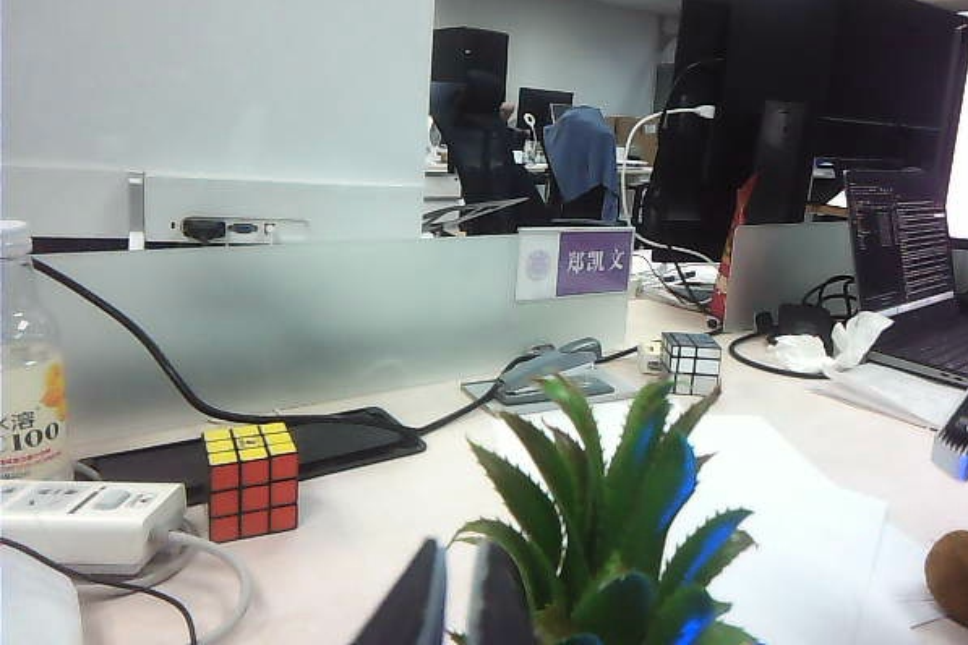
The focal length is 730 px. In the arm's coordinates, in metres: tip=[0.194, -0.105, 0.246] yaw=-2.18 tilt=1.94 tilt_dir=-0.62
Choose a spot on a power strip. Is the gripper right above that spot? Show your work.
Power strip: pixel (94, 527)
Where the gripper would land: below the image
Gap right in the image: about -0.247 m
Gap up in the image: about 0.320 m
Image right, in the arm's axes = (cos(yaw), sin(yaw)) = (cos(-2.18), sin(-2.18)) = (-0.572, -0.820)
Image up, in the arm's axes = (-sin(yaw), cos(yaw)) = (0.820, -0.572)
Move = gap right * image right + gap up * image up = -0.247 * (-0.572, -0.820) + 0.320 * (0.820, -0.572) = (0.404, 0.020) m
New position = tip + move = (0.194, -0.105) + (0.404, 0.020) = (0.598, -0.085) m
Distance to move = sqrt(0.404^2 + 0.020^2) = 0.404 m
Lined up (within 0.02 m)? 0.404 >= 0.02, so no
